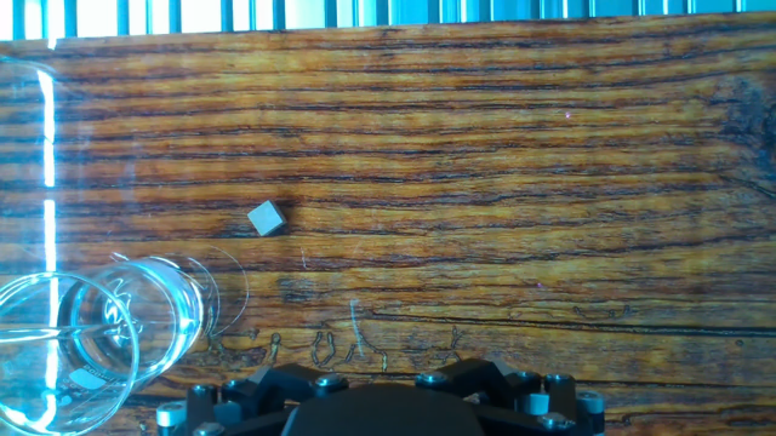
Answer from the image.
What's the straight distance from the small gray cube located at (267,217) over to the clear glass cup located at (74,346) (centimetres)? 16.6 centimetres
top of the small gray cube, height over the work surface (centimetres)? 1.6 centimetres
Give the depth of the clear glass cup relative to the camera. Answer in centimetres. 39.7 centimetres
